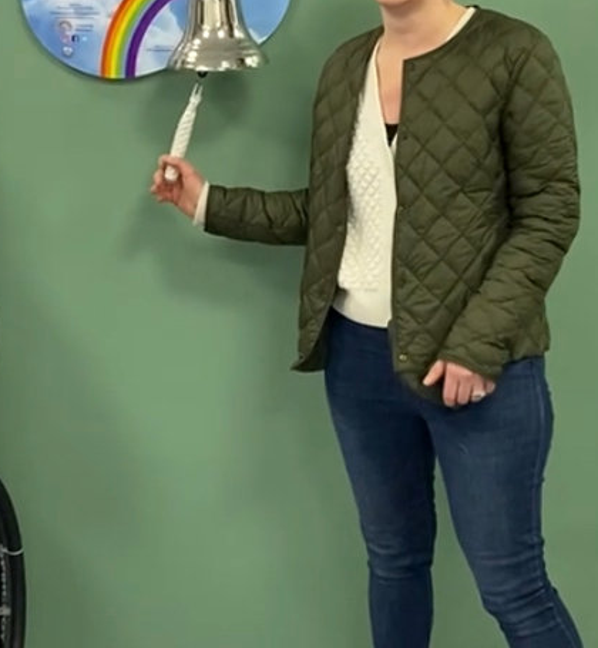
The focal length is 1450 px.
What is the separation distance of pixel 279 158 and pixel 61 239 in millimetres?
375

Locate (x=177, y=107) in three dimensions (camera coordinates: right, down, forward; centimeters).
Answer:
(-19, -34, 230)

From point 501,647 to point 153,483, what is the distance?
0.65 m

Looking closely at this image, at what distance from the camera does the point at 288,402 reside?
239cm

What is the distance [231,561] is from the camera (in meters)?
2.43

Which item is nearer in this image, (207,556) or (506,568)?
(506,568)

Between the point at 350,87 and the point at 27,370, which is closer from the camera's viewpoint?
the point at 350,87

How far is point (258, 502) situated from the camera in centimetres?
241

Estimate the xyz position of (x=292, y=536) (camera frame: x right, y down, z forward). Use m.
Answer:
(-0.01, 0.36, 2.42)

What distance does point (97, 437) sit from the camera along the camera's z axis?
239 centimetres

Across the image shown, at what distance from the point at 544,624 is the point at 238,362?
0.68 meters

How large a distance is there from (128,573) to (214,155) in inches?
28.2

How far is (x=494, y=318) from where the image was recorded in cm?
185

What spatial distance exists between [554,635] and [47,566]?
35.1 inches

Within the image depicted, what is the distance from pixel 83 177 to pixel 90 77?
0.16m

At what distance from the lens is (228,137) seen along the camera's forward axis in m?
2.31

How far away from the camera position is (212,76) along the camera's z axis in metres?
2.29

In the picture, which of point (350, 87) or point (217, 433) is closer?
point (350, 87)

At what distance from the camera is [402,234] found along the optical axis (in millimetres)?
1914

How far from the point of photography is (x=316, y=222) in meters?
2.02

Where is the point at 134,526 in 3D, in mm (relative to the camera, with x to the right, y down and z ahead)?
(-277, 341, 2416)
